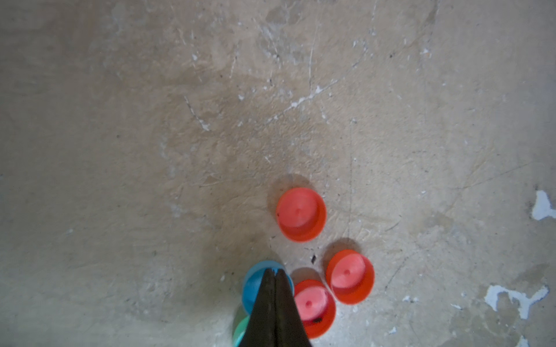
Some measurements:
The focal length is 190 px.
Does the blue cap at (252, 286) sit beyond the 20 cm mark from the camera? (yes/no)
No
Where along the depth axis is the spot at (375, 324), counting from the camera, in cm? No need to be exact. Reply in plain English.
The spot at (375, 324) sits 12 cm from the camera.
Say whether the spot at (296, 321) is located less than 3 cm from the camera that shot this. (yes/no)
No
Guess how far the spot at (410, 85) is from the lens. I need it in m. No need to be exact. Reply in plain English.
Looking through the camera, the spot at (410, 85) is about 0.12 m away.
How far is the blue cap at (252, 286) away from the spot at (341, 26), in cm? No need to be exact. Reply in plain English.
The vector from the blue cap at (252, 286) to the spot at (341, 26) has a length of 14 cm.
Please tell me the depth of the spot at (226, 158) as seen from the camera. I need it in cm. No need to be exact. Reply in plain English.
The camera sees the spot at (226, 158) at a depth of 10 cm.
